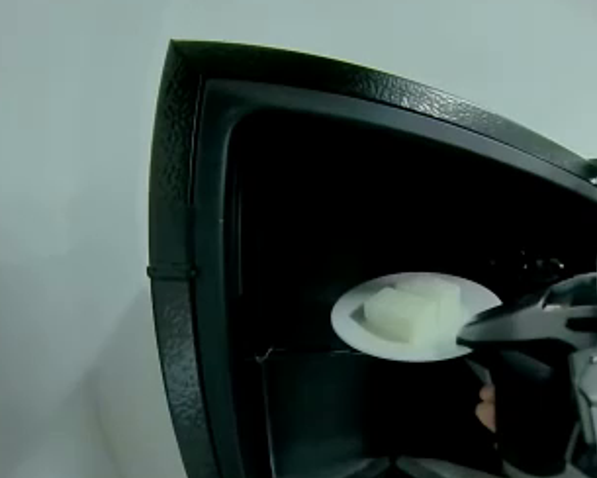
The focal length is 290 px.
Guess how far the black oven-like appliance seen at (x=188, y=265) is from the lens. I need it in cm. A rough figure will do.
The black oven-like appliance seen at (x=188, y=265) sits about 15 cm away.
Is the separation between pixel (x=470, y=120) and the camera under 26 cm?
yes
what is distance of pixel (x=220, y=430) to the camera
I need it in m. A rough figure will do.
It's about 0.15 m away.
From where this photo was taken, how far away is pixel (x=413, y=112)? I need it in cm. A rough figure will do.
It's about 16 cm away.
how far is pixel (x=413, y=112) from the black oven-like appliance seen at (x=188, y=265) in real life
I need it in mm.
It's about 145 mm.
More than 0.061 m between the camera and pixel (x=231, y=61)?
yes
